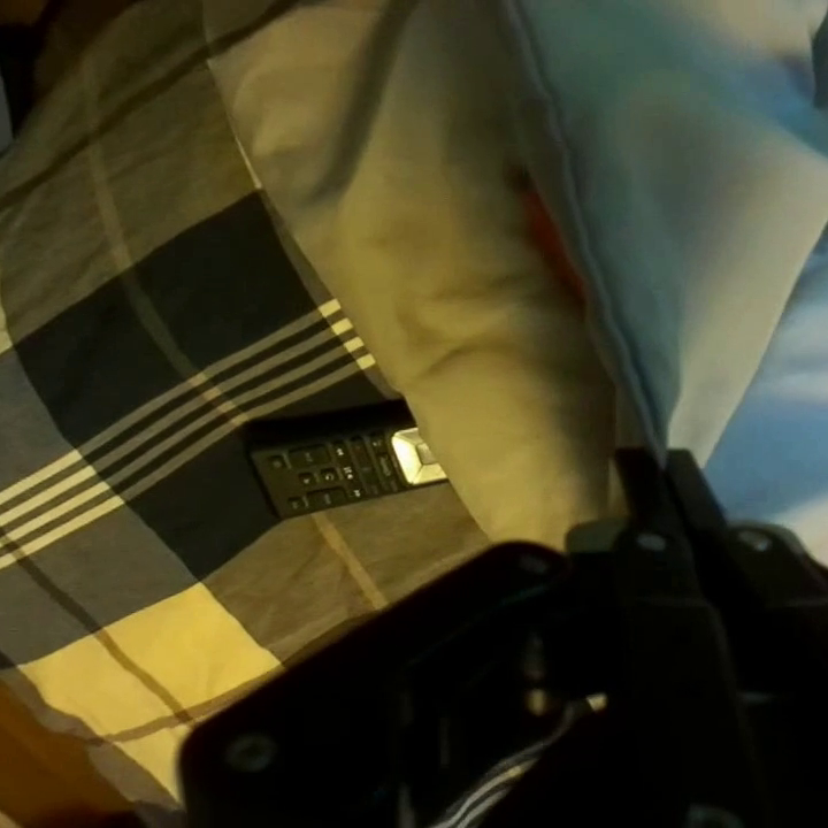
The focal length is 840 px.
[INFO] sensor-to-pillow case seen at x=764, y=229 distance: 17.8 cm
[INFO] width of the black remote seen at x=332, y=467: 4.9 cm
[INFO] straight-line distance the black remote seen at x=332, y=467 to the pillow case seen at x=764, y=229: 28.9 cm
